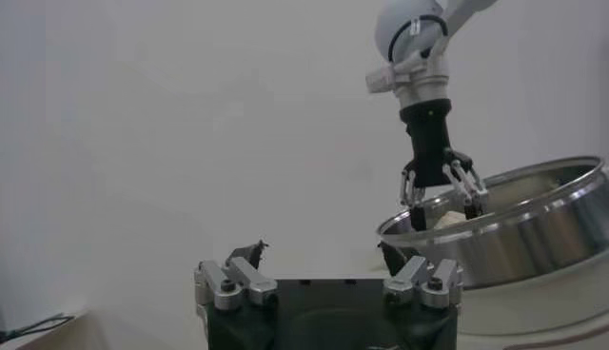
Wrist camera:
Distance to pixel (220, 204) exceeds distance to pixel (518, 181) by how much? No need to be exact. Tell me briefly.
By about 215 mm.

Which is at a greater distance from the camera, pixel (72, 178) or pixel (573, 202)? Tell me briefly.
pixel (72, 178)

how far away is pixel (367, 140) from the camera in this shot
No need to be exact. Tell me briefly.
About 749 mm from the camera.

